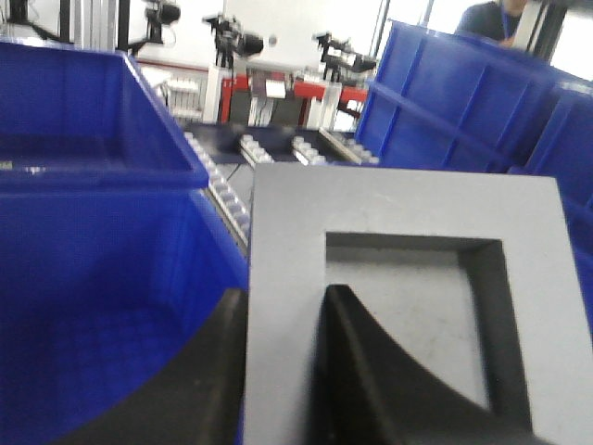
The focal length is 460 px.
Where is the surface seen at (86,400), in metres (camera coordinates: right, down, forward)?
(-0.185, 0.182, 0.426)

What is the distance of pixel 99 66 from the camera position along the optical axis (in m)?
0.84

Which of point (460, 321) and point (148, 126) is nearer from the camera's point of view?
point (460, 321)

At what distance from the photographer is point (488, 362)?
0.450 feet

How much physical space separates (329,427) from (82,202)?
1.271 ft

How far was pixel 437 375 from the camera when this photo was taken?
13.5cm

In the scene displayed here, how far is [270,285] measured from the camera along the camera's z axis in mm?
121

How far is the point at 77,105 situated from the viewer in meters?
0.86

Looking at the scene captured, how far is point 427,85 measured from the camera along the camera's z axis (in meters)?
1.00

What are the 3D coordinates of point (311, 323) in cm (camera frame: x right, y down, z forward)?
(0.6, 2.9, 11.2)

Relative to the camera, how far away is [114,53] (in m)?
0.83

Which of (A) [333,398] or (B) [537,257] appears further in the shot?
(B) [537,257]

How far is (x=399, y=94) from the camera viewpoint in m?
1.08

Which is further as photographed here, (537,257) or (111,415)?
(537,257)

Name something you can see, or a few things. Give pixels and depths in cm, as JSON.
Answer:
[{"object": "matte gray cube-like block", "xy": [398, 209], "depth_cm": 13.8}]

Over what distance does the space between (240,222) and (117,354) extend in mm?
332

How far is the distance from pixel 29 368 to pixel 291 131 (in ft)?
2.77

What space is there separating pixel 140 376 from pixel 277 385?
1.346ft
